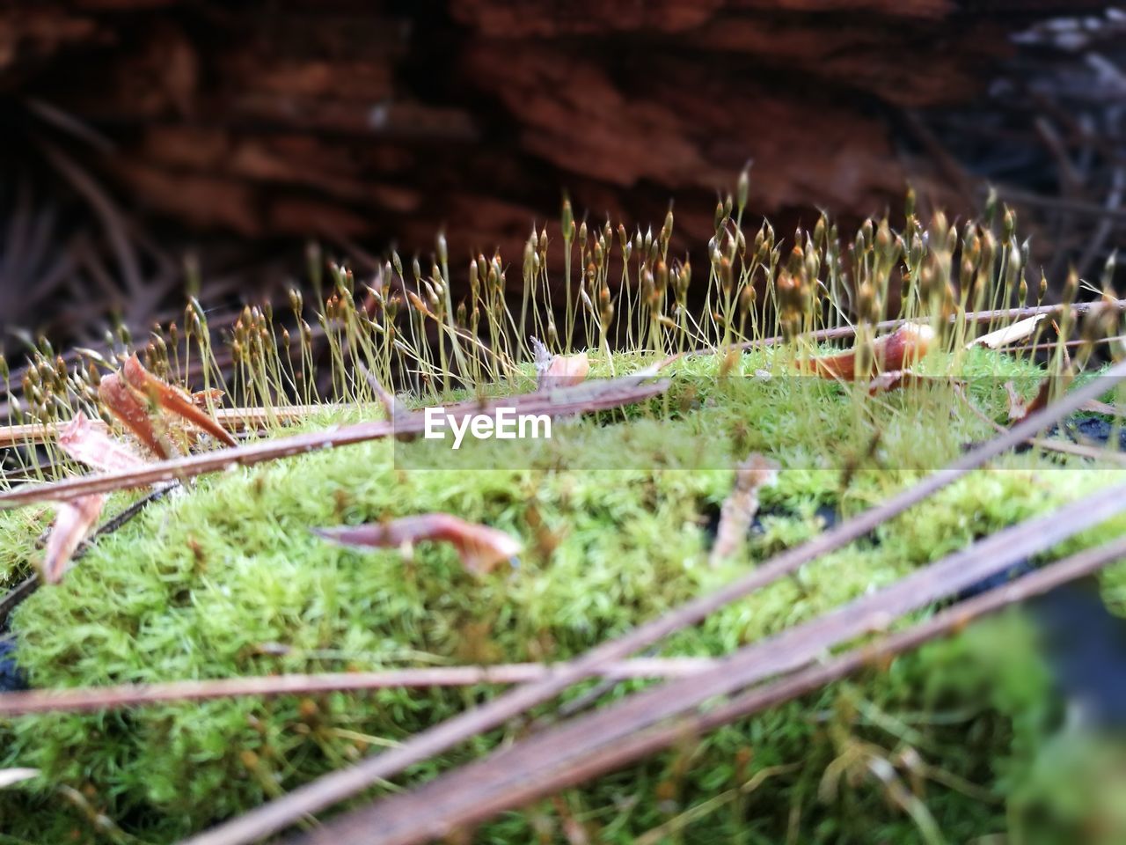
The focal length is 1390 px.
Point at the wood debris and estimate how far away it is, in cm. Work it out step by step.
Location: (438, 530)
Opposite edges: (314, 530), (522, 547)
Size in the image = sqrt((522 - 314)^2 + (547 - 530)^2) = 209 px
Real size ≈ 1.6 cm
Depth = focal length * real size / size in the image = 1390 * 1.6 / 209 = 10.6 cm
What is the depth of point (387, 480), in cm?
11.8
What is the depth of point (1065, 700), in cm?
9.4
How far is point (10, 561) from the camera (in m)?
0.129
